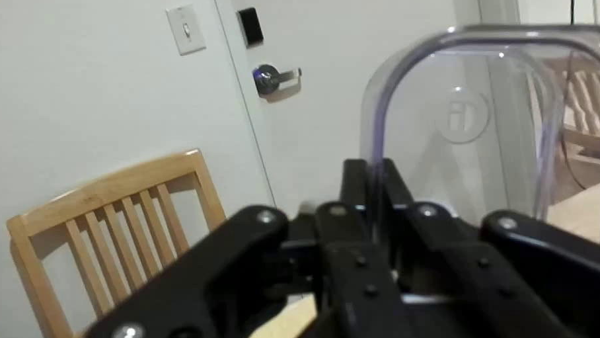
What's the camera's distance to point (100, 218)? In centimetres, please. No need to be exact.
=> 119 centimetres
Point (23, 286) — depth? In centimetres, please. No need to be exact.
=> 116 centimetres
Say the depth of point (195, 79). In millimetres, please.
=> 1240 millimetres
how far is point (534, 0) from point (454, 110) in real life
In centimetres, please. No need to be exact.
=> 165 centimetres
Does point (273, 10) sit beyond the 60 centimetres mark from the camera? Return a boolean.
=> true
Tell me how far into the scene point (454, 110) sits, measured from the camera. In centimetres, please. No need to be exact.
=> 19 centimetres
